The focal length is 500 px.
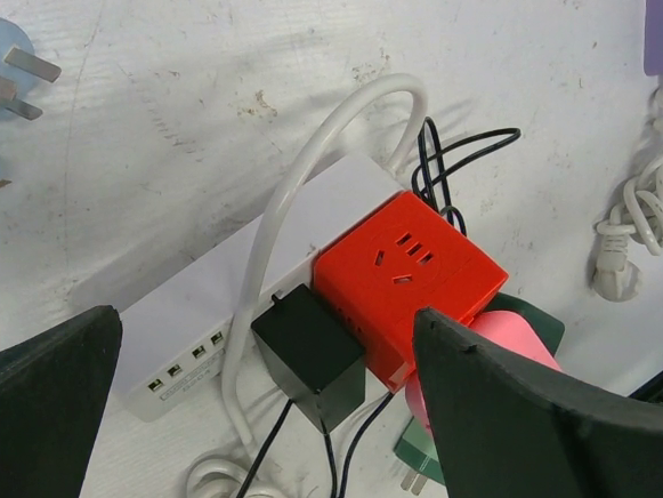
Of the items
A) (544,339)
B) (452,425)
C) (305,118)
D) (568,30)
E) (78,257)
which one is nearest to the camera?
(452,425)

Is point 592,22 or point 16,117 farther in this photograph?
point 592,22

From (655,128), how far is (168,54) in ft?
1.319

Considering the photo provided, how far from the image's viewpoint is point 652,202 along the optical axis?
15.76 inches

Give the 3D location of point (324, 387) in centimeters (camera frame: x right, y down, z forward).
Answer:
(-0.3, 5.8, 20.5)

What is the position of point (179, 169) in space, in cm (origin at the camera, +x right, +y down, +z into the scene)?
(-7.2, -3.7, 22.9)

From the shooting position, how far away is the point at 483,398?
0.098 meters

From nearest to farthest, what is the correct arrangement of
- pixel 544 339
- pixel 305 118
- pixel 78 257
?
1. pixel 78 257
2. pixel 305 118
3. pixel 544 339

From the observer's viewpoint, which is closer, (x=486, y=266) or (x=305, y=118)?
(x=486, y=266)

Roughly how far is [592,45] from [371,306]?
293 millimetres

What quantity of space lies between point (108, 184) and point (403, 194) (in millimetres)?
133

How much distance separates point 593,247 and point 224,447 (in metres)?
0.338

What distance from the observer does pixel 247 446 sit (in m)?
0.277

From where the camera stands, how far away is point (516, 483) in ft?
0.278

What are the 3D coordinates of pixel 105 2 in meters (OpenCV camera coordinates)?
(-0.094, -0.102, 0.198)

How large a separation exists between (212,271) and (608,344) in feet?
1.353

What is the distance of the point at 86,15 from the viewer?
0.195 m

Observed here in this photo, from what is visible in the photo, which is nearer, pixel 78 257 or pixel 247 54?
pixel 78 257

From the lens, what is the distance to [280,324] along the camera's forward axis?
8.70 inches

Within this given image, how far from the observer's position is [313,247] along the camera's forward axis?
8.48 inches

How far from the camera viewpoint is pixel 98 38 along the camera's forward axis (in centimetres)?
19.9

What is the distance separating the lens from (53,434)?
0.100 meters

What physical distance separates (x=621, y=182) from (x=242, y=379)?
355 millimetres
